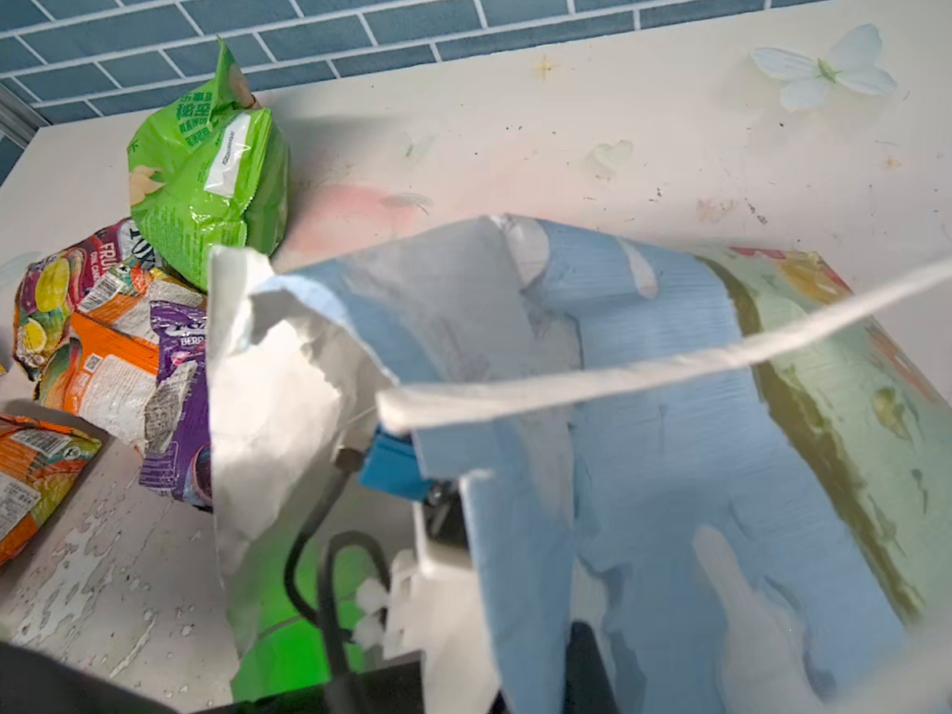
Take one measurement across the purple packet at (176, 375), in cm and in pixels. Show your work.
Real size ≈ 13.7 cm
Edge pixels: (176, 303), (176, 498)
Apparent size = 498 − 303 = 195 px
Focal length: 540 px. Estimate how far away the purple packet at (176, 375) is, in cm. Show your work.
Depth = focal length × real size / apparent size = 540 × 13.7 / 195 = 37.9 cm
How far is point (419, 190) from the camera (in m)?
0.496
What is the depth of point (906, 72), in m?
0.444
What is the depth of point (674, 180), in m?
0.441
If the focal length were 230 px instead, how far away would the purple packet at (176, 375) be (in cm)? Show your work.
Depth = focal length × real size / apparent size = 230 × 13.7 / 195 = 16.2 cm
